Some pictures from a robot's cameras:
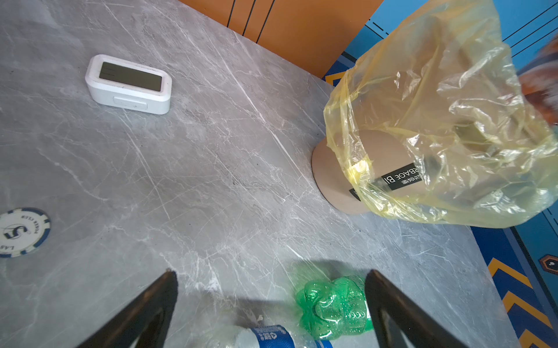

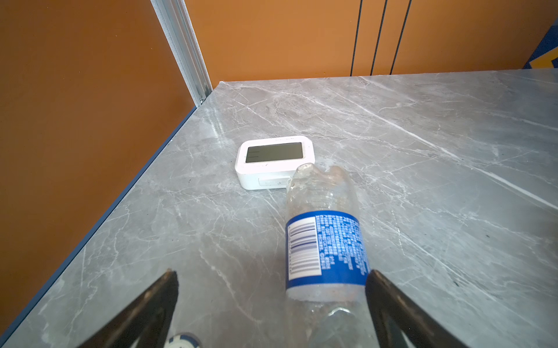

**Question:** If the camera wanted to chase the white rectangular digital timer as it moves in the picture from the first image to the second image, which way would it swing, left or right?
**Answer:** right

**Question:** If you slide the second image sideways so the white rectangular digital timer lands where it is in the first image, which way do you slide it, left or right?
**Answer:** left

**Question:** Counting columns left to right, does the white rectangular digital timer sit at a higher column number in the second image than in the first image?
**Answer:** yes

